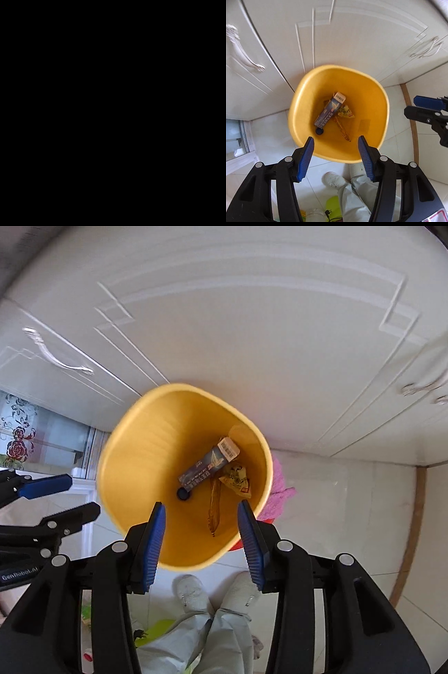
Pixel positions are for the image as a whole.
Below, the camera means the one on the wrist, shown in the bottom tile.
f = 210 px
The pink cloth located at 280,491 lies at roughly 447 mm from the camera.
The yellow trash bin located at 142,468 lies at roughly 350 mm from the camera.
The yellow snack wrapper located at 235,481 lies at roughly 407 mm from the camera.
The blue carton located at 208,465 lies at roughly 401 mm from the camera.
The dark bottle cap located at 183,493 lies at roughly 447 mm from the camera.
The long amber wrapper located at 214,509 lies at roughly 399 mm from the camera.
